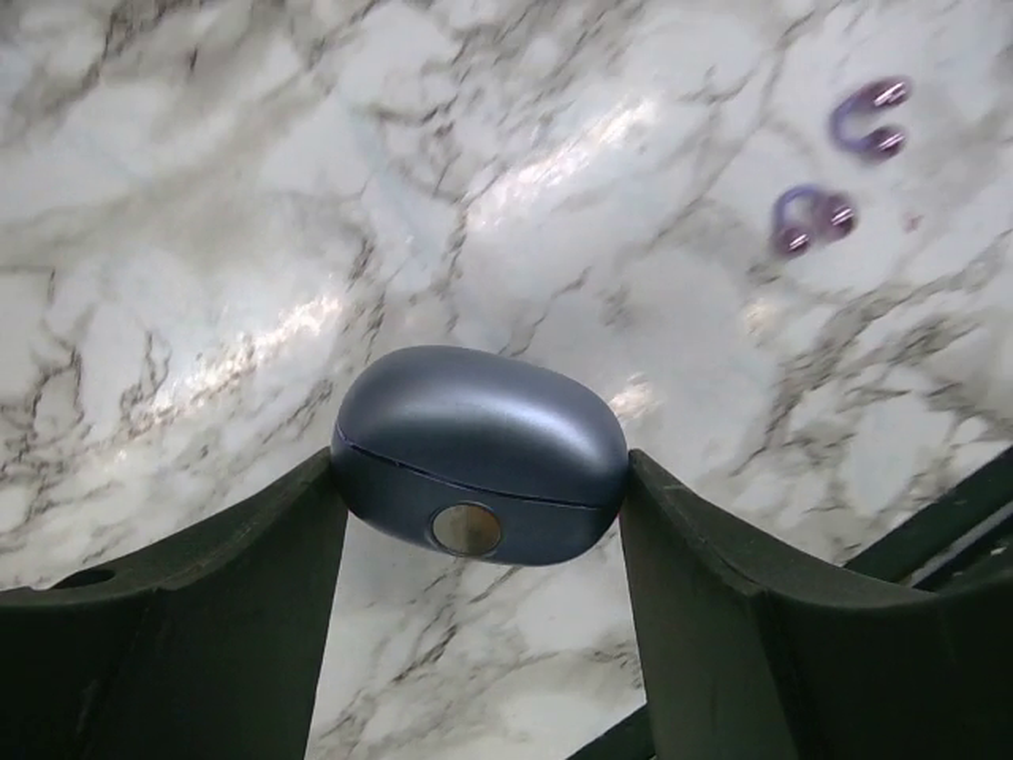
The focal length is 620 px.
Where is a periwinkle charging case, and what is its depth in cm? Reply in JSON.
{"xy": [477, 455], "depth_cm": 11.9}
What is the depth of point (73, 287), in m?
0.202
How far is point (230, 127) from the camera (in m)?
0.206
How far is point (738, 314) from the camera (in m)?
0.240
